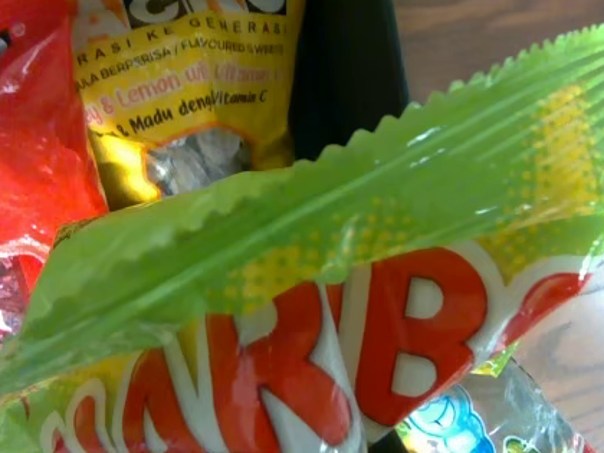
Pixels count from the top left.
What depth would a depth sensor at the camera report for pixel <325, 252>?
7.4 cm from the camera.

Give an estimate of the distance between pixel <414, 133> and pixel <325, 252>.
It's about 2.3 cm.

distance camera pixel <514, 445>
About 10.4 cm.

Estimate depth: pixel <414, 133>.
Pixel <414, 133> sits about 7.2 cm away.

